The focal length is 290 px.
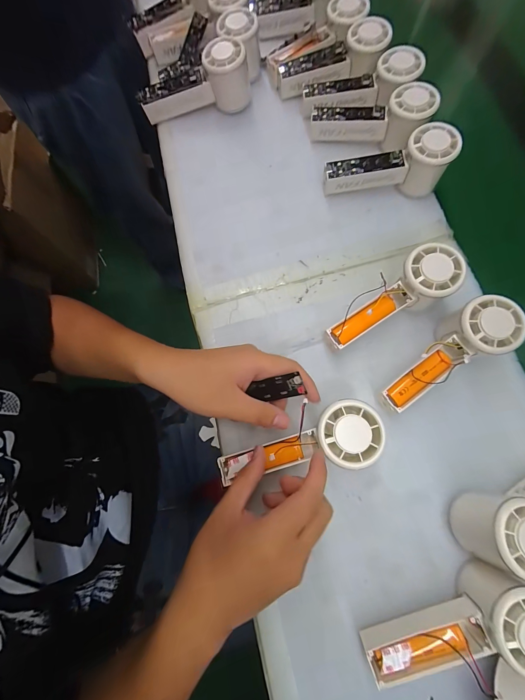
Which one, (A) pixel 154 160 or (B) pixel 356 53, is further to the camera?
(A) pixel 154 160

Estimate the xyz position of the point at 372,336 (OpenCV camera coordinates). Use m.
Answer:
(0.128, -0.015, 0.334)

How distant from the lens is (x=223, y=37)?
38.1 cm

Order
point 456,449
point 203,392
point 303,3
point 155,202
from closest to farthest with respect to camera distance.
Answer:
point 203,392
point 456,449
point 303,3
point 155,202

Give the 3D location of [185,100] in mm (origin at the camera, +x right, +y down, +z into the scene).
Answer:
(-108, -349, 403)

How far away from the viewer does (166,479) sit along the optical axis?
436 mm

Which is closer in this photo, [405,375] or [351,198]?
[405,375]

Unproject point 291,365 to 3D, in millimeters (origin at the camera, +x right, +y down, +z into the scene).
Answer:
(26, 15, 263)

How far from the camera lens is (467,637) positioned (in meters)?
0.233

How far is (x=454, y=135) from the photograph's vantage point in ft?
1.078

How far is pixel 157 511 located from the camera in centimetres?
41.2

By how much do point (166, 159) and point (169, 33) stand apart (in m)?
0.206

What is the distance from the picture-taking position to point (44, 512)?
271 mm

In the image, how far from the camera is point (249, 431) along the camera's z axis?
12.13 inches

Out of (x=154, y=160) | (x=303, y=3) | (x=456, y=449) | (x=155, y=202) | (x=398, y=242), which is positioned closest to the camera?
(x=456, y=449)

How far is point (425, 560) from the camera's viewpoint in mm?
269

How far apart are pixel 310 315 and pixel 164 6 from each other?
1.664 ft

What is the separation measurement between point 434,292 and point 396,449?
0.165 meters

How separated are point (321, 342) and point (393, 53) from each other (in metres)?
0.388

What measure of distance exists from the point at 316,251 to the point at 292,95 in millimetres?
257

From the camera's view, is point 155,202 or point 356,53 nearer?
point 356,53

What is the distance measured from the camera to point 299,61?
0.396 m

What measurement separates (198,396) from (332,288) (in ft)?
0.674
